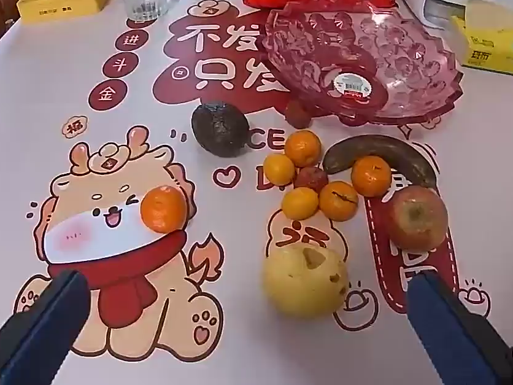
The yellow tissue box located at (491,37) would vanish from the frame earliest under a pan in which direction, right or left? left
Suppose I flip the picture like a mirror. Where does the red apple land relative to the dark avocado: left or right? left
With x set to the dark avocado's center column, would img[:, x:] contain the small red fruit located at (310,177)'s center? yes
Shifting the small red fruit located at (310,177) which way, left or right in the camera view, would widen the horizontal gap between it and the red apple? left
